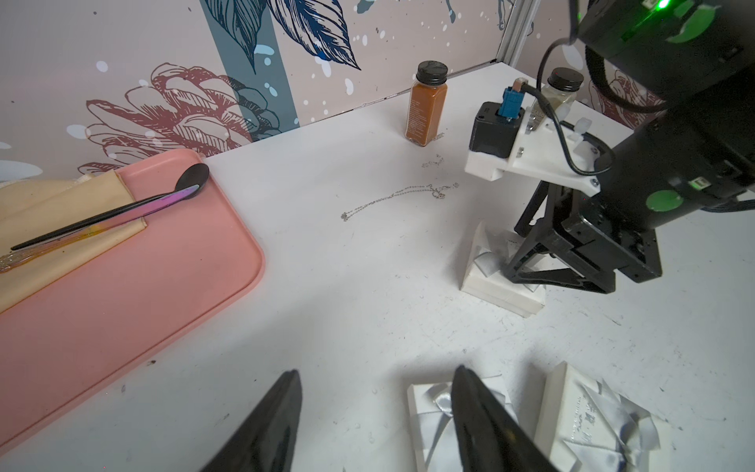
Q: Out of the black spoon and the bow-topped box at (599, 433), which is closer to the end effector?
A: The bow-topped box.
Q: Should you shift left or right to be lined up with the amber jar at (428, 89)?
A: Right.
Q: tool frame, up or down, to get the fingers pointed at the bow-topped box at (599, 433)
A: Down.
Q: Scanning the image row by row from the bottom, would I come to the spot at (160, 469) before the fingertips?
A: Yes.
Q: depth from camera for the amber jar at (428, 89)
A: 37.4 centimetres.
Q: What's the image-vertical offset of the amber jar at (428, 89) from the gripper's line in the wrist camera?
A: Up by 8.6 centimetres.
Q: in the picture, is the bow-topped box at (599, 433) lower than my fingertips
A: Yes.
